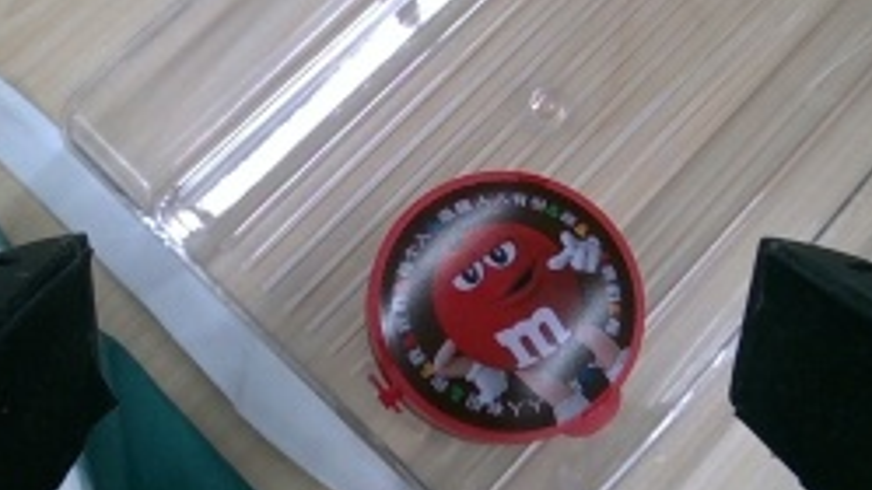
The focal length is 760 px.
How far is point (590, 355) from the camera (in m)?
0.17
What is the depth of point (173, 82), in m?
0.28
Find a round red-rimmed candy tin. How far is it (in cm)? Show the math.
Position in the image: (506, 281)
Endpoints: (369, 308), (642, 308)
Apparent size = 642 - 369 = 273 px
Physical size ≈ 6.3 cm
Depth = focal length · physical size / apparent size = 760 · 6.3 / 273 = 17.5 cm
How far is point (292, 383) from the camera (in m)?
0.25
